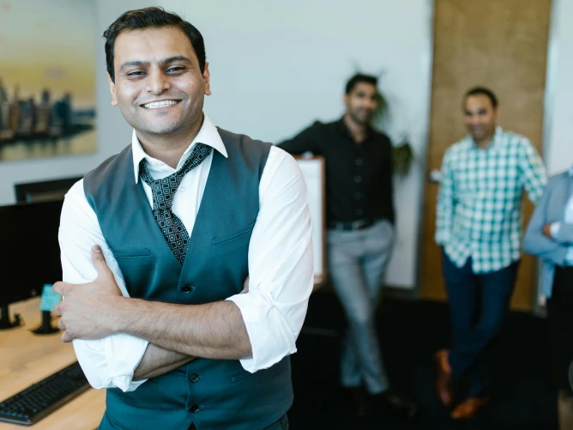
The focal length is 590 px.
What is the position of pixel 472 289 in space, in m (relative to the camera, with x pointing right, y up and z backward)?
(0.98, -0.39, -3.11)

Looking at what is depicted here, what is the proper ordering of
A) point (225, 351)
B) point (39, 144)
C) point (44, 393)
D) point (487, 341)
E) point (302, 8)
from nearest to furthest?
point (225, 351) < point (44, 393) < point (487, 341) < point (39, 144) < point (302, 8)

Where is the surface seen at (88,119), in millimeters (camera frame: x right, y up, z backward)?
(-1536, 741, -4664)

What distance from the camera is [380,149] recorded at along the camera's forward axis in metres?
3.27

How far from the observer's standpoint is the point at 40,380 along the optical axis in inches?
69.5

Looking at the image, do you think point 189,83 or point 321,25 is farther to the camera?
point 321,25

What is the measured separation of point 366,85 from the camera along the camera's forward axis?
3.12 metres

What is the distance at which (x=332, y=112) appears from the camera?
5.01m

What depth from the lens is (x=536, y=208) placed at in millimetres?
2653

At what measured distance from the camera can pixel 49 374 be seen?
183 centimetres

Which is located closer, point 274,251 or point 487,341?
point 274,251

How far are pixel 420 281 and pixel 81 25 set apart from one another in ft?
11.1

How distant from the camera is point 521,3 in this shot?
4.37 meters

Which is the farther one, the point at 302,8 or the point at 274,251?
the point at 302,8

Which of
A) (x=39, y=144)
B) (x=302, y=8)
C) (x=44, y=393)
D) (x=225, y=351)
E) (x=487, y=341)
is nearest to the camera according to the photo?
(x=225, y=351)

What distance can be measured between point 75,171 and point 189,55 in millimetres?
3577

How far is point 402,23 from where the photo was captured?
15.5ft

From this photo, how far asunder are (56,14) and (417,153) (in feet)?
9.54

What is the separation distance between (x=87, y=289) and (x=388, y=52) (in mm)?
4018

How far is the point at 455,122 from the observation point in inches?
184

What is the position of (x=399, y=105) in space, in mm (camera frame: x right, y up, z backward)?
(922, 897, -4821)

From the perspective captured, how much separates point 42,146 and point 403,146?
2.70 m

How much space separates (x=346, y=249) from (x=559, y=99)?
2339 mm
